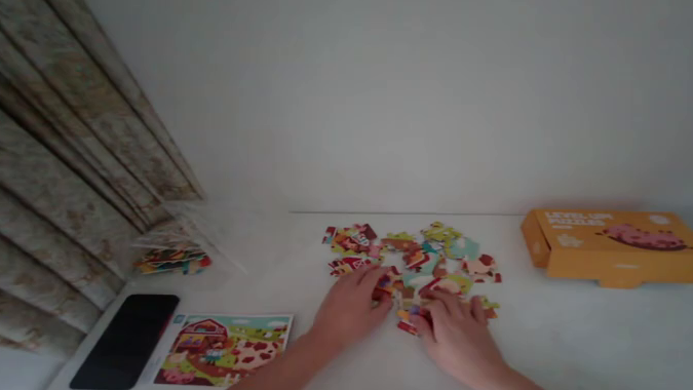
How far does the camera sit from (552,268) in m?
0.447

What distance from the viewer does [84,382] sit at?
14.59 inches

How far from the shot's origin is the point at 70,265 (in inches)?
15.44

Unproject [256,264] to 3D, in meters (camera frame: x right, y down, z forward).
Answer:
(-0.144, 0.149, 0.506)

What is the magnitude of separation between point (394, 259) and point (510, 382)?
0.883ft

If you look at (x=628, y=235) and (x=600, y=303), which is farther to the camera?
(x=628, y=235)

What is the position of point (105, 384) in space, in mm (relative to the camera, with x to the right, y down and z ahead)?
(-305, 316, 372)

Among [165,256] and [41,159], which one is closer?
[41,159]

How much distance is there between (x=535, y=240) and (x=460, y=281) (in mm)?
157

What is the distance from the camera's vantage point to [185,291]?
485mm

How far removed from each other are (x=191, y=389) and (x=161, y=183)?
0.437 metres

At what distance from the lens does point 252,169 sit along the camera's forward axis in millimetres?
648

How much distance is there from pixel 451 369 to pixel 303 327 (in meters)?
0.211

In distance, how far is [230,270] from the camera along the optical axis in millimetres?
484

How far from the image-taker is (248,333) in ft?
1.370

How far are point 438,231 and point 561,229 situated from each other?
0.193 meters

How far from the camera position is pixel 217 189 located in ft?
2.052

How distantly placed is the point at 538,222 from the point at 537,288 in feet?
0.465

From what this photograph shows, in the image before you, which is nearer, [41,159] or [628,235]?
[41,159]

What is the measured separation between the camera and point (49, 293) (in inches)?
14.67

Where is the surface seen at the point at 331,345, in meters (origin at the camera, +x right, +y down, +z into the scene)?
(-0.018, 0.230, 0.337)
